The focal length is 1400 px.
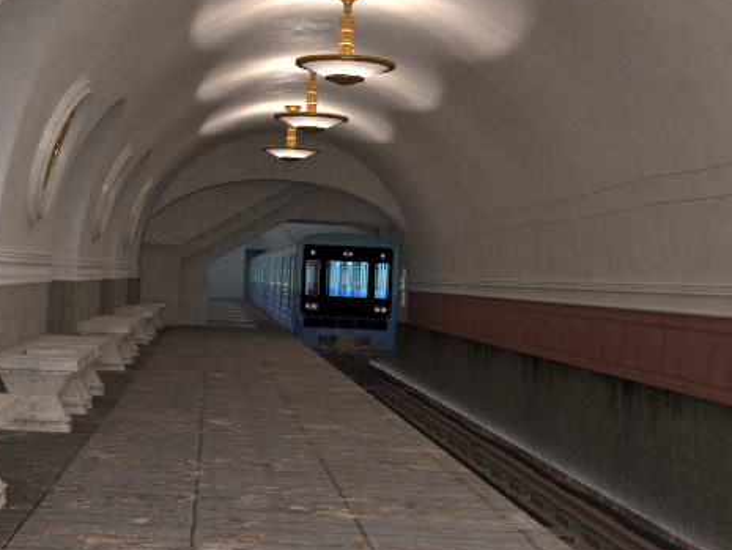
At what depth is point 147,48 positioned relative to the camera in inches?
497

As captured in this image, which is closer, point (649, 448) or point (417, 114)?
point (649, 448)

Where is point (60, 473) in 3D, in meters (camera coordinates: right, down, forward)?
(-1.67, 1.08, 7.64)

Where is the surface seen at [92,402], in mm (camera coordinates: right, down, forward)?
(-2302, 1070, 11728)

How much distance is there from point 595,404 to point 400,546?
31.4 ft

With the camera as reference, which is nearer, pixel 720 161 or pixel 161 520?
pixel 161 520

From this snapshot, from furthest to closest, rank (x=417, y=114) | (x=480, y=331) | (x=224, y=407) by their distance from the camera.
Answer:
(x=480, y=331), (x=417, y=114), (x=224, y=407)

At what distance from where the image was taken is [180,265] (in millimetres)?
29534

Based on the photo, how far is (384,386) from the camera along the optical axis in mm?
27212

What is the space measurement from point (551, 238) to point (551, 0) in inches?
211

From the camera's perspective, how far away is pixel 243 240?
3050cm

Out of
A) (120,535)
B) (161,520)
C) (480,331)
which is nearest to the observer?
(120,535)

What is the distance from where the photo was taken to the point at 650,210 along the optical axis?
42.8ft

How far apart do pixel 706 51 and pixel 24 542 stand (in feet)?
21.6

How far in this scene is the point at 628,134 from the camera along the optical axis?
1288cm

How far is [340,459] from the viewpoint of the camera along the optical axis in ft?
29.3

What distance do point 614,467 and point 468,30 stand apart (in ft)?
15.4

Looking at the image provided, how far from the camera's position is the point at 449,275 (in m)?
24.3

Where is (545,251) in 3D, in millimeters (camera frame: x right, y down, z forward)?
(2183, -301, 17298)

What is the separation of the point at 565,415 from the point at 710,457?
473 centimetres

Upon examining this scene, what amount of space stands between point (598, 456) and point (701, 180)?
455 centimetres

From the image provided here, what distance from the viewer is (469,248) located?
22186 mm

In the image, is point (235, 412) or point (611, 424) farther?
point (611, 424)
